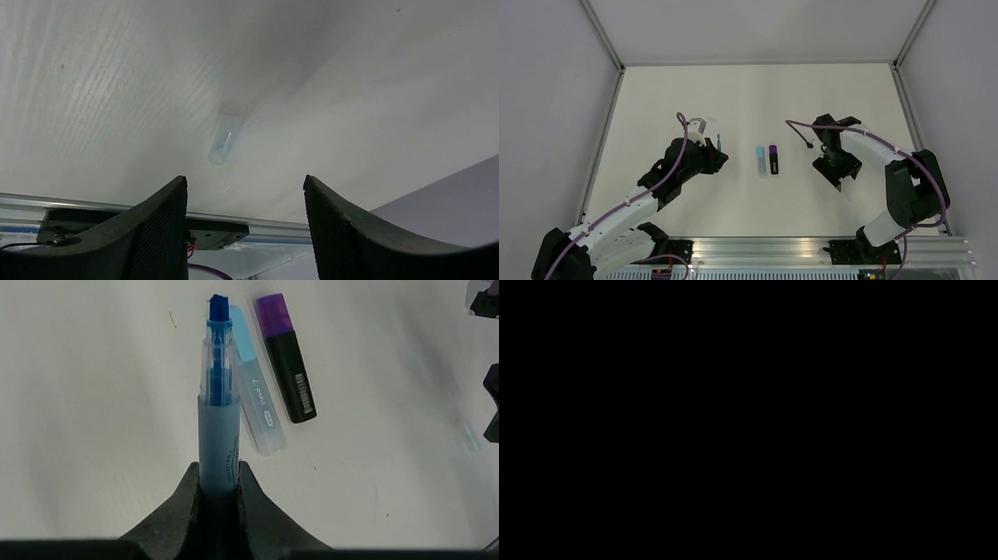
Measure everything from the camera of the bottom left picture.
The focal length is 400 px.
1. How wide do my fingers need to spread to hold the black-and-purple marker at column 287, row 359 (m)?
about 0.026 m
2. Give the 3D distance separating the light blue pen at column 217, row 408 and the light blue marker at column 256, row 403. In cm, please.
about 19.8 cm
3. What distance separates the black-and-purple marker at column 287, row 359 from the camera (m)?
about 0.316 m
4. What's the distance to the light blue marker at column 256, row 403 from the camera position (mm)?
about 300 mm
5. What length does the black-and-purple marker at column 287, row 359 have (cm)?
about 10.5 cm
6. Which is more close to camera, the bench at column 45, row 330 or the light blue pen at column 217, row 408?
the light blue pen
